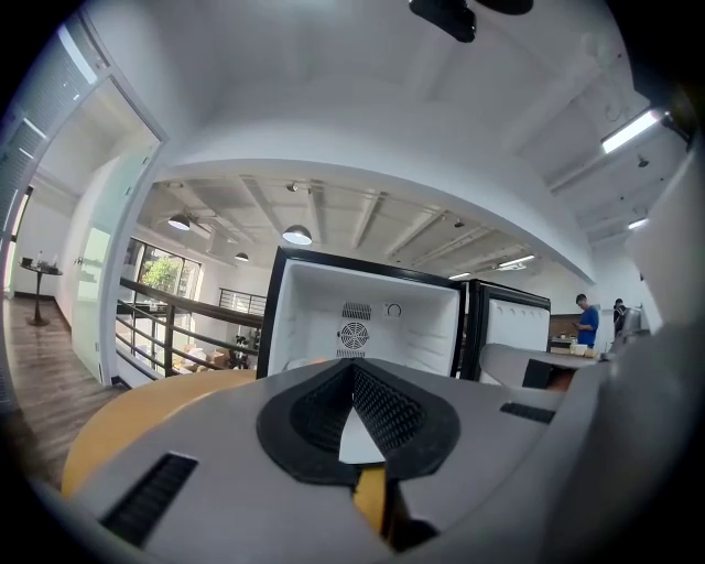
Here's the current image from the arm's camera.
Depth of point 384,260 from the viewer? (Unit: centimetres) The camera is 553 centimetres from point 384,260.
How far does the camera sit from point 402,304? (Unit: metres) Looks like 0.51 metres.
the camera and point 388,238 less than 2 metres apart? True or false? False
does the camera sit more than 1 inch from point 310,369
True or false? True
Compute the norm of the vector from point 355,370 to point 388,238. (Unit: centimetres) They're about 495 centimetres apart.
